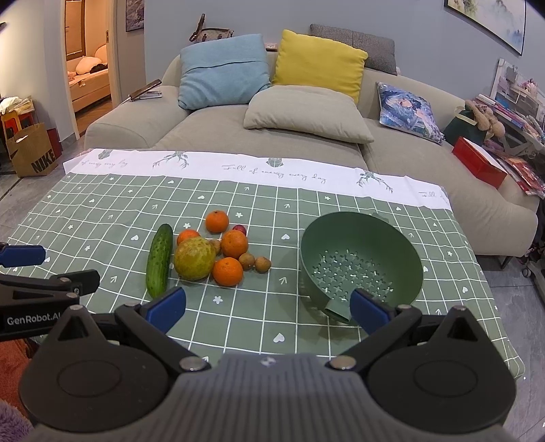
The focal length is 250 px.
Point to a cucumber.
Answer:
(159, 259)

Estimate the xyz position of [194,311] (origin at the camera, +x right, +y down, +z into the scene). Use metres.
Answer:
(-0.110, 0.121, 0.351)

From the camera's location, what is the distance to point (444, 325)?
6.5 centimetres

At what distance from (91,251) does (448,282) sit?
706 mm

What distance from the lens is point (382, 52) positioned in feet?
3.491

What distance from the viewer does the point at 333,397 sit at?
0.044 m

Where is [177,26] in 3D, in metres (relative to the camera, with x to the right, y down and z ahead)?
(-0.559, -1.238, 1.106)

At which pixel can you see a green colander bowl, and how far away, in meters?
(361, 262), 0.441 meters

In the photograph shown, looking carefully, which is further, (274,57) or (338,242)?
(274,57)

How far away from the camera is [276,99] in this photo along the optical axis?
2.822ft

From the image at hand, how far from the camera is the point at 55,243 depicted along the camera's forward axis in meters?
0.407

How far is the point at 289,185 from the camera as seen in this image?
615 millimetres

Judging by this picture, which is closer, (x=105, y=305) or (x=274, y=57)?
(x=105, y=305)

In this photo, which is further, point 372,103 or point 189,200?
point 372,103

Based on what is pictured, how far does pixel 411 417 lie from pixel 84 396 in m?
0.069

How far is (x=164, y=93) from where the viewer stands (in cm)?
101.3

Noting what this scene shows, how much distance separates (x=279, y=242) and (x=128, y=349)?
0.417 m

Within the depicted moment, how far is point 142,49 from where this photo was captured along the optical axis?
1928 mm

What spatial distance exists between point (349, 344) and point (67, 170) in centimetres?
97.4

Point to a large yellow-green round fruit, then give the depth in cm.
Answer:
[195, 258], 35.9 cm
